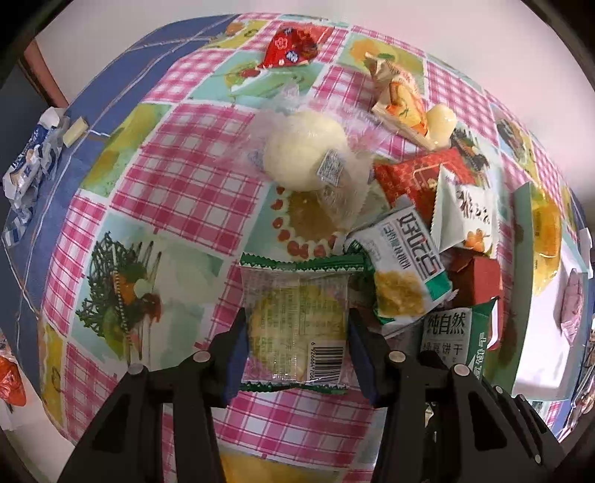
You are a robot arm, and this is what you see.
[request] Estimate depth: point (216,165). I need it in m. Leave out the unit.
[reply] 0.151
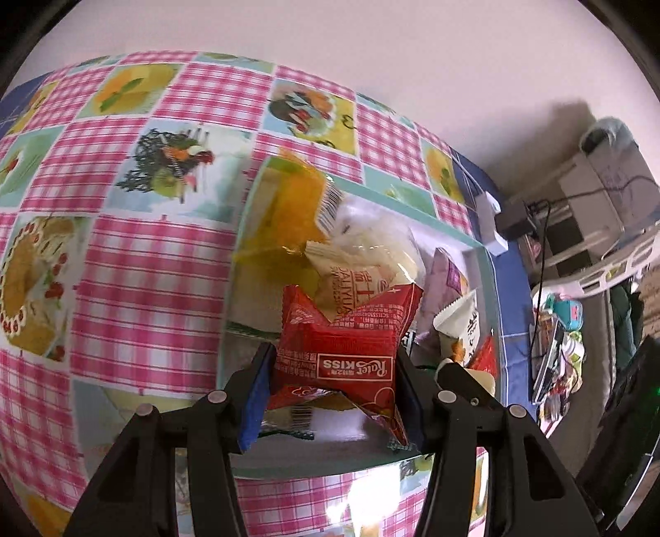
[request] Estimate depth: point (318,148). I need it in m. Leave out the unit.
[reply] 0.247
